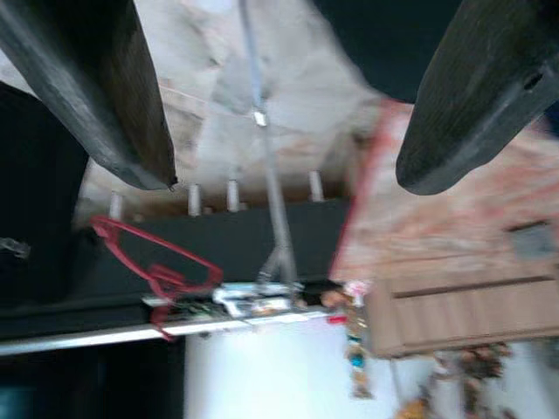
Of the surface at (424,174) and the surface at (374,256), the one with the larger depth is the surface at (374,256).
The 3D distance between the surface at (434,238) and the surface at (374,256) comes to 11.1 centimeters.
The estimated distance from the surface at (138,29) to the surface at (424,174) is 7.4 centimeters.
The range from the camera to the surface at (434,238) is 55.0 centimeters.
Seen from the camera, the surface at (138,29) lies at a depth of 7.3 centimeters.
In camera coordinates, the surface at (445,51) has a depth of 7.4 centimeters.
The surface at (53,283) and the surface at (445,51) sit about 103.5 centimeters from each other.
